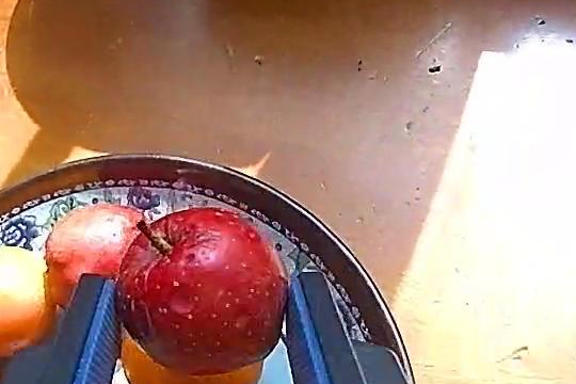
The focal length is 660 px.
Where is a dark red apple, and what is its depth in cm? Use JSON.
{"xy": [202, 285], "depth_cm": 10.8}
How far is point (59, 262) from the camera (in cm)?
17.5
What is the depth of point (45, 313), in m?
0.181
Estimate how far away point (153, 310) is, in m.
0.109
